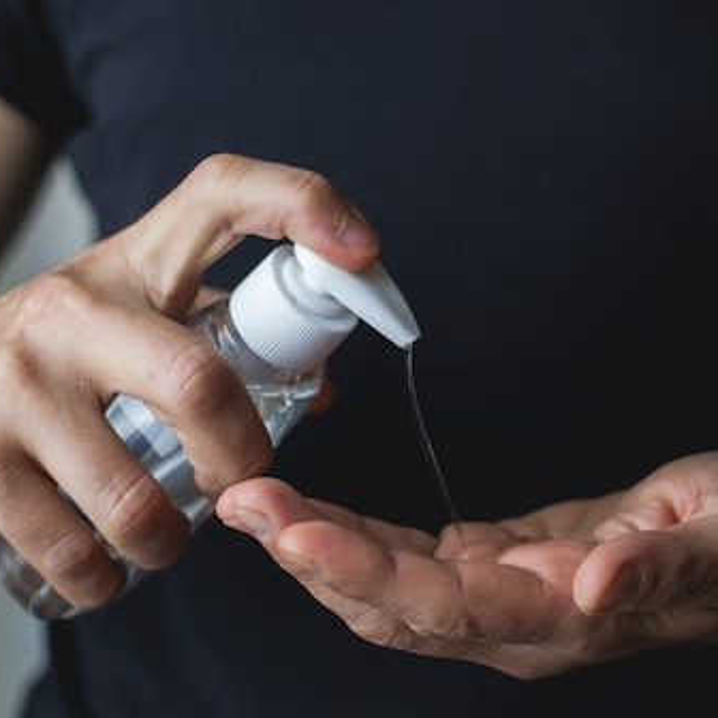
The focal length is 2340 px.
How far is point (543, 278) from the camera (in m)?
0.84
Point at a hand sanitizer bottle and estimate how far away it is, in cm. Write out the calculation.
Location: (270, 372)
Endpoints: (13, 595), (381, 266)
Apparent span = sqrt((381 - 13)**2 + (595 - 266)**2) = 494 px
Real span ~ 14.5 cm
Depth = focal length * real span / apparent span = 2340 * 14.5 / 494 = 68.7 cm
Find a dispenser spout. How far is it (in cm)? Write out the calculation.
Location: (364, 295)
Endpoints: (293, 246), (419, 334)
Apparent span = sqrt((419 - 293)**2 + (334 - 246)**2) = 154 px
Real span ~ 4.4 cm
Depth = focal length * real span / apparent span = 2340 * 4.4 / 154 = 66.9 cm
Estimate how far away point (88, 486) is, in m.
0.67
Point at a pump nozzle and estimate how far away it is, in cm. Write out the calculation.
Location: (315, 308)
Endpoints: (231, 308), (409, 308)
Apparent span = 409 - 231 = 178 px
Real span ~ 5.1 cm
Depth = focal length * real span / apparent span = 2340 * 5.1 / 178 = 67.0 cm
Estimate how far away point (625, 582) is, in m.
0.62
